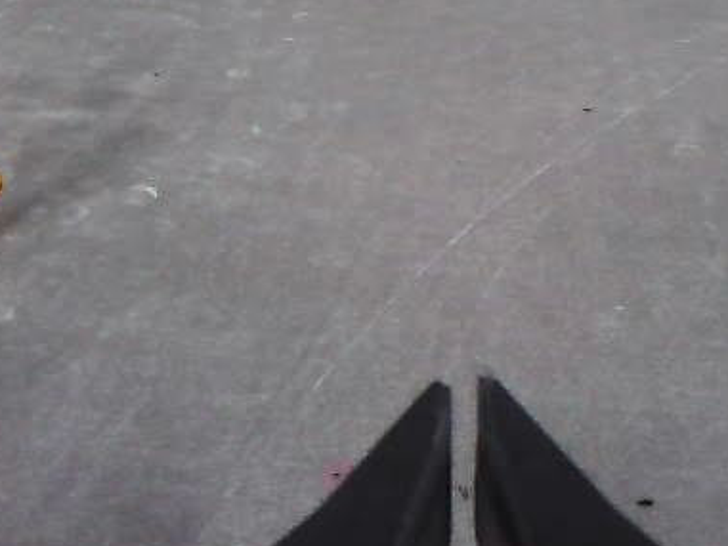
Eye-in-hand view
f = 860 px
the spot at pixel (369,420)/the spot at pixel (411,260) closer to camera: The spot at pixel (369,420)
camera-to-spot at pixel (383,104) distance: 43 centimetres
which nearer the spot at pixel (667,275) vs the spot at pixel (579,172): The spot at pixel (667,275)
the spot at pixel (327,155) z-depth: 39 centimetres
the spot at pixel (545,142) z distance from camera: 40 centimetres
